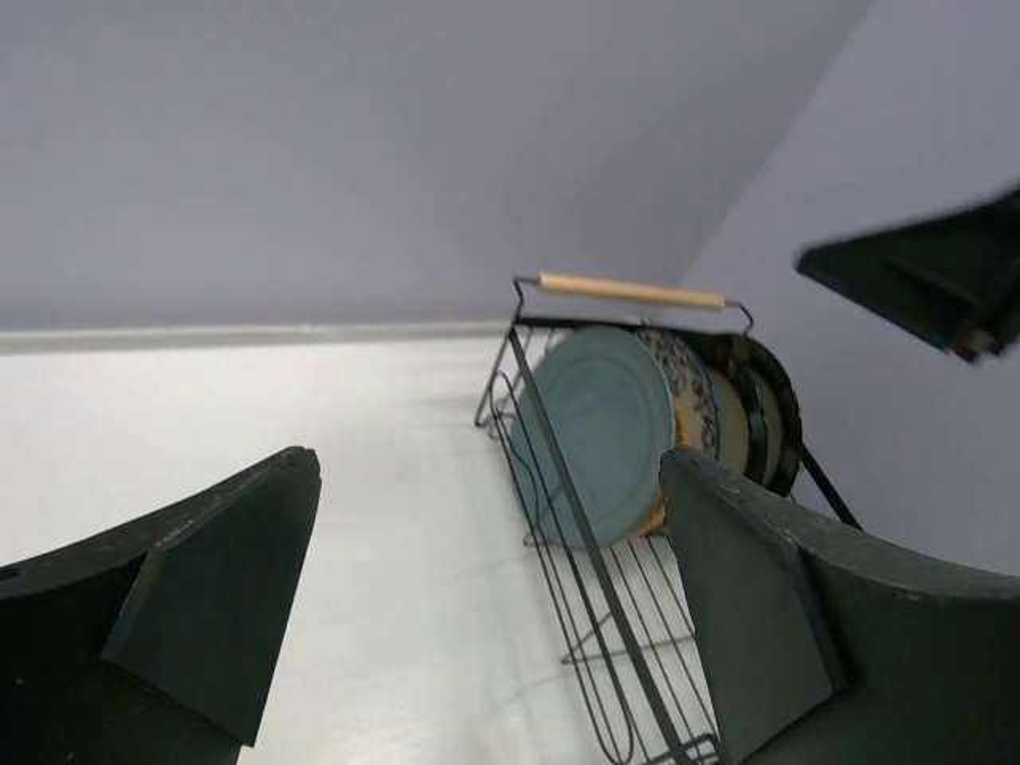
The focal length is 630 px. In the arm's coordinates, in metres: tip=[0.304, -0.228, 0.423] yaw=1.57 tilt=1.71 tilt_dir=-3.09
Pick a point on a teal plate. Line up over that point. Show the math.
Teal plate: at (598, 421)
Going straight down, the gripper lands: below the picture
Offset right in the picture ≈ 0.186 m
Offset up in the picture ≈ 0.312 m
Picture right, in the arm's axes = (cos(yaw), sin(yaw)) = (cos(1.57), sin(1.57)) = (0.001, 1.000)
Picture up, in the arm's axes = (-sin(yaw), cos(yaw)) = (-1.000, 0.001)
Move = offset right × picture right + offset up × picture up = 0.186 × (0.001, 1.000) + 0.312 × (-1.000, 0.001) = (-0.312, 0.186) m
New position = tip + move = (0.304, -0.228) + (-0.312, 0.186) = (-0.008, -0.042) m
Length of the move = √((-0.312)² + 0.186²) = 0.363 m
Lined up to begin with (within 0.02 m)? 0.363 ≥ 0.02, so no
